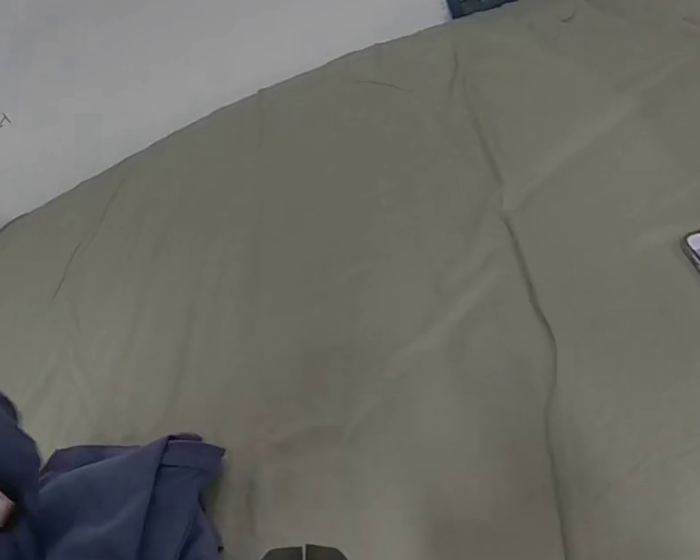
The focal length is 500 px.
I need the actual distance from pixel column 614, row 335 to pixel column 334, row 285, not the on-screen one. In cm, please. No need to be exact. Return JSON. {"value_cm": 23}
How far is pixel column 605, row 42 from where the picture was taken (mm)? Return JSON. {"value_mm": 627}
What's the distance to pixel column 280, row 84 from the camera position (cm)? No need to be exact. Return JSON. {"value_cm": 110}
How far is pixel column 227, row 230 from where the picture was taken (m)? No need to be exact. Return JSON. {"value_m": 0.59}
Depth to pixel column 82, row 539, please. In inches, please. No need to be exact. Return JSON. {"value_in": 10}
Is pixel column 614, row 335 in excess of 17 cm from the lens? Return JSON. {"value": true}
